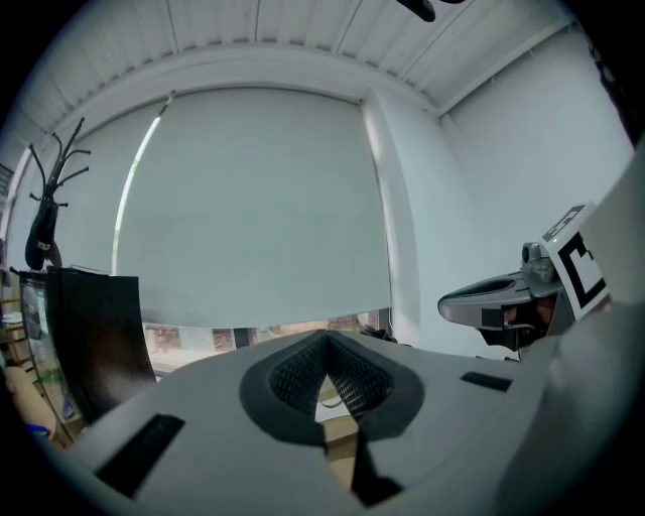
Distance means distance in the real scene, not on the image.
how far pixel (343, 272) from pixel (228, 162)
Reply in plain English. Straight-line distance, pixel (343, 272) to pixel (228, 162): 895 millimeters.
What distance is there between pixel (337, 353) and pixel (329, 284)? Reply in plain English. Pixel (337, 353) and pixel (329, 284) sit about 706 millimeters from each other.
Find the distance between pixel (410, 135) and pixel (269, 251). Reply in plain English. The estimated distance from pixel (269, 251) to pixel (410, 135) is 1313 millimeters.
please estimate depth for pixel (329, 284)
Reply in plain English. The distance between the lens and pixel (329, 284) is 788 millimeters.
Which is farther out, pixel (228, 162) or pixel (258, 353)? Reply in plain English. As for pixel (228, 162) and pixel (258, 353), the farther away is pixel (228, 162).
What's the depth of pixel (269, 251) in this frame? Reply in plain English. The range from the camera to pixel (269, 251) is 715 millimeters.
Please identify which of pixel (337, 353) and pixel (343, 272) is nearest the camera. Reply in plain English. Of pixel (337, 353) and pixel (343, 272), the shallower in depth is pixel (337, 353).
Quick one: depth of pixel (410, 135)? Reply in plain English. By my estimate, pixel (410, 135) is 889 millimeters from the camera.
